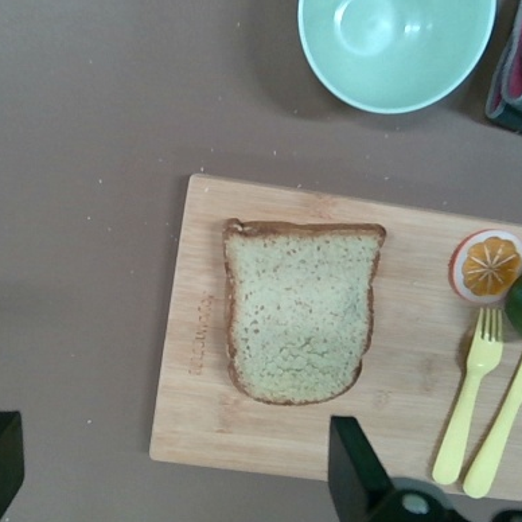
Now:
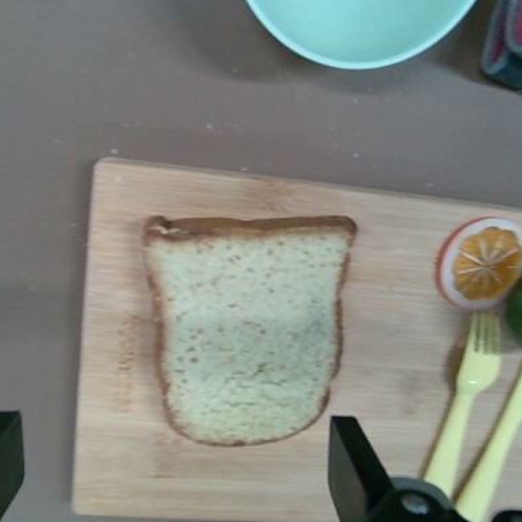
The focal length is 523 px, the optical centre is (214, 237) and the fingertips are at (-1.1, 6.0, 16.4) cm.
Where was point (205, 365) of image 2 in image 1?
[264, 335]
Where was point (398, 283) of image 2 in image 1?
[419, 279]
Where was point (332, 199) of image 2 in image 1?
[367, 210]
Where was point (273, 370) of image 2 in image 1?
[317, 343]
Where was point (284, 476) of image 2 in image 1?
[322, 438]
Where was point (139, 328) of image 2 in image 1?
[213, 306]
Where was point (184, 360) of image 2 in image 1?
[249, 331]
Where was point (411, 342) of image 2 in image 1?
[428, 329]
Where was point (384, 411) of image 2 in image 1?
[406, 386]
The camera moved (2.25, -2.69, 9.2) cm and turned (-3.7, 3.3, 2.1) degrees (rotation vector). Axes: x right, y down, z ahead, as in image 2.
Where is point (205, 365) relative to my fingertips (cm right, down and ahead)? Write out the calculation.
Same point in image 1: (264, 335)
Lens distortion: small
Without the rotation = (264, 335) rotated by (3.7, -3.3, -2.1) degrees = (236, 299)
Disparity in y = 299 - 365 = -66 px
Pixels from centre = 299 - 237 = 62 px
Depth = (focal length * move down - pixels from centre * move ahead) / disparity = (523 * (-2.69) - 62 * 9.2) / (-66) = (-1406.87 - 570.4) / (-66) = -1977.27 / (-66) = 30.0 cm
Right of the camera = (x - centre x) * depth / focal length = (205 - 214) * 30.0 / 523 = -0.5 cm
Down from the camera = (y - centre y) * depth / focal length = (365 - 237) * 30.0 / 523 = 7.3 cm
From the fingertips = (right, down, depth) - fingertips = (-0.5, 7.3, 30.0) - (-1.1, 6.0, 16.4) = (0.6, 1.3, 13.6) cm
Between the fingers? no
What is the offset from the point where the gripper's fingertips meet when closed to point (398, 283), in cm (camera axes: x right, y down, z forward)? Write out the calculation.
Same point in image 1: (419, 279)
Lens distortion: small
Without the rotation = (419, 279) rotated by (3.7, -3.3, -2.1) degrees = (385, 238)
Disparity in y = 238 - 283 = -45 px
Pixels from centre = 238 - 237 = 1 px
Depth = (focal length * move down - pixels from centre * move ahead) / disparity = (523 * (-2.69) - 1 * 9.2) / (-45) = (-1406.87 - 9.2) / (-45) = -1416.07 / (-45) = 31.5 cm
Right of the camera = (x - centre x) * depth / focal length = (398 - 214) * 31.5 / 523 = 11.1 cm
Down from the camera = (y - centre y) * depth / focal length = (283 - 237) * 31.5 / 523 = 2.8 cm
From the fingertips = (right, down, depth) - fingertips = (11.1, 2.8, 31.5) - (-1.1, 6.0, 16.4) = (12.2, -3.2, 15.1) cm
Between the fingers? no
